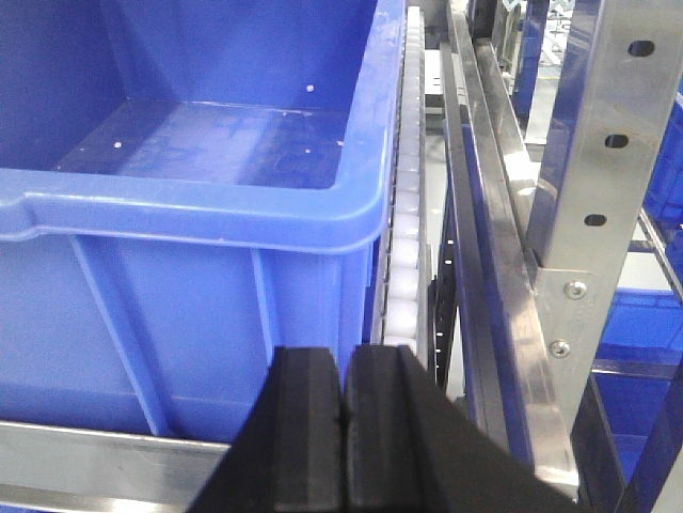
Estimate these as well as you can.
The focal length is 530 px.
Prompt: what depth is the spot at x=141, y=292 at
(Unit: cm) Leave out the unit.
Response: 22

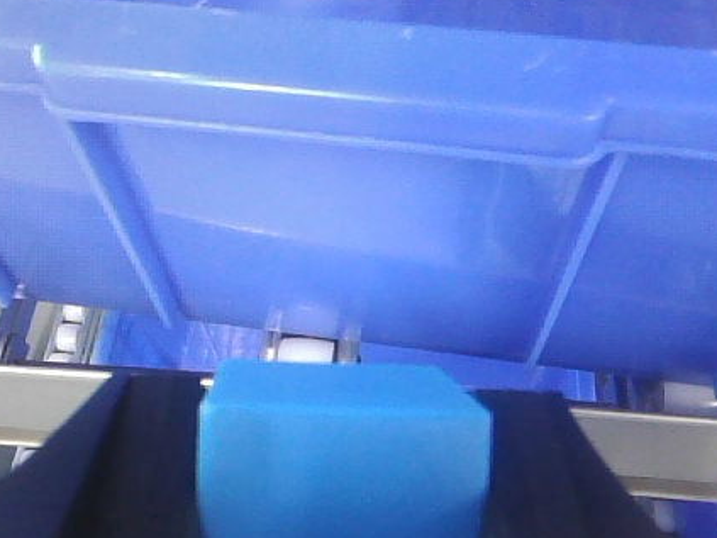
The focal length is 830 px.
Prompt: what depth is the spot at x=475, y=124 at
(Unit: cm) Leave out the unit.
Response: 18

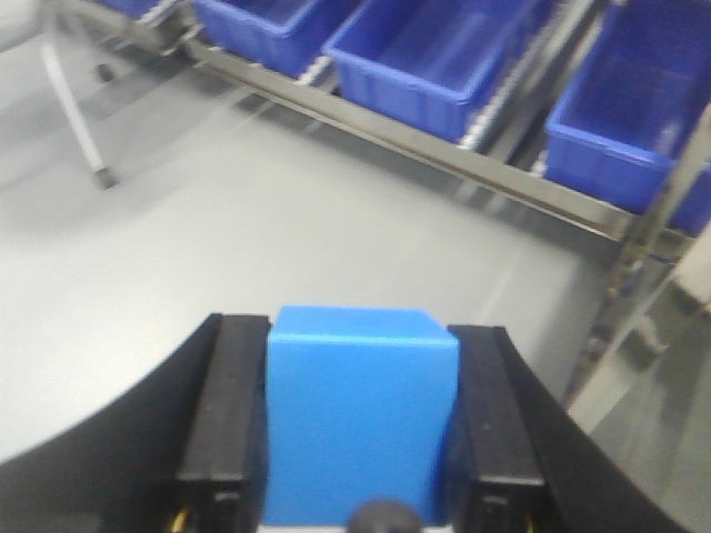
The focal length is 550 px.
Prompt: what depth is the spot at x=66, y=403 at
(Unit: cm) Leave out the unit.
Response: 111

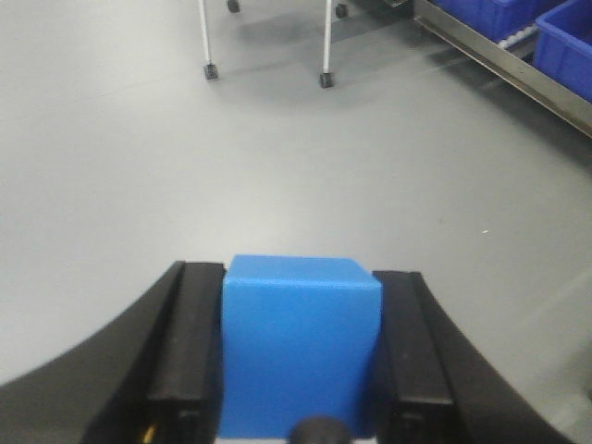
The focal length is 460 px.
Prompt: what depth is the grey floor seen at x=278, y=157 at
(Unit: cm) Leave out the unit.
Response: 122

